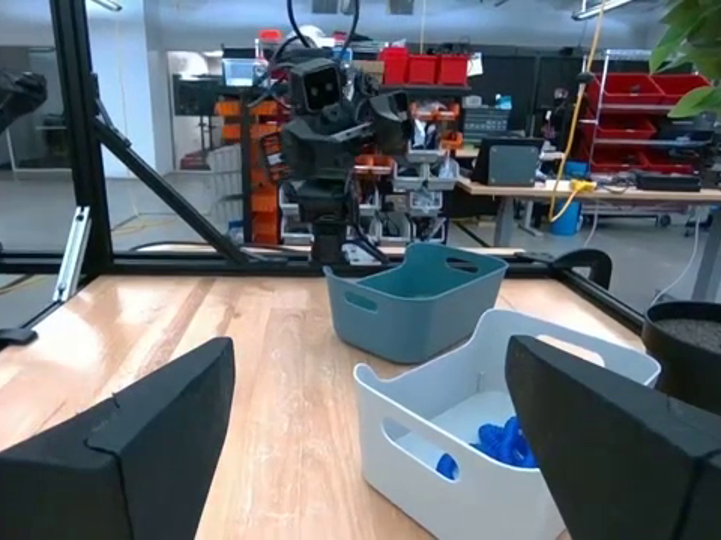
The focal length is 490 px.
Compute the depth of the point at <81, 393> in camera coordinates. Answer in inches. 16
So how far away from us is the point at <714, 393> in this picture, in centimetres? 33
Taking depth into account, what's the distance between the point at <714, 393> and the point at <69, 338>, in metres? 0.59
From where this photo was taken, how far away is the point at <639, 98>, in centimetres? 385
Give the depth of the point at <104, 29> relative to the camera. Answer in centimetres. 434
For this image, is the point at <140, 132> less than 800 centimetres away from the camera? yes
